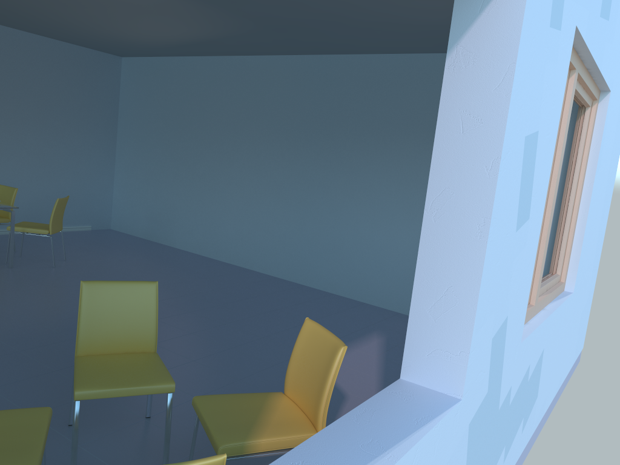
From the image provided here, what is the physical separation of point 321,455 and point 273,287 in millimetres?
4452

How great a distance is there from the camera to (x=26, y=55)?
6.60 metres

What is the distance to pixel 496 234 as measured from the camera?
159cm

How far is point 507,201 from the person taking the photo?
1631 millimetres

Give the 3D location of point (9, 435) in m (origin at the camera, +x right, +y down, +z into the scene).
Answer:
(-0.96, 0.65, 1.72)

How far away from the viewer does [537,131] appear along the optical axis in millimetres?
1801

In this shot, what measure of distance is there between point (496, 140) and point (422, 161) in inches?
145

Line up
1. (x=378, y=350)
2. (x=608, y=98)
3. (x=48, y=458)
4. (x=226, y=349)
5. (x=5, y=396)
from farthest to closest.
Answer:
(x=378, y=350) > (x=226, y=349) > (x=608, y=98) > (x=5, y=396) > (x=48, y=458)

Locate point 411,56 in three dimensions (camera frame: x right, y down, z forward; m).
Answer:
(1.00, -1.73, 5.27)

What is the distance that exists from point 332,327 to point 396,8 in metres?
2.52

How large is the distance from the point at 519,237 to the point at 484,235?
0.40 metres

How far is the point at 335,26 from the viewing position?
4.57m

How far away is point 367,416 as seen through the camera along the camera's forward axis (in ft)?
4.61

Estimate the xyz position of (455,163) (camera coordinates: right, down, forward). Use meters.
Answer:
(0.42, -0.20, 1.56)

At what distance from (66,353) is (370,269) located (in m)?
2.96

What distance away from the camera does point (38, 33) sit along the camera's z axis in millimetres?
6570

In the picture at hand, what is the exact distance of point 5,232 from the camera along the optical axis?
22.1 feet

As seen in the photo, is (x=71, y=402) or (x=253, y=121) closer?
(x=71, y=402)

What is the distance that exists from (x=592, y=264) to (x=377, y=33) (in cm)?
259

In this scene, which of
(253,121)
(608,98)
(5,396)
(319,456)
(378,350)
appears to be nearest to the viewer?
(319,456)

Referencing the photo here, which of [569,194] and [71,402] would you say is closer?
[71,402]

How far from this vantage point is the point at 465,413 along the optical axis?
164 cm

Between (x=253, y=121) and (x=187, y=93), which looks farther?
(x=187, y=93)
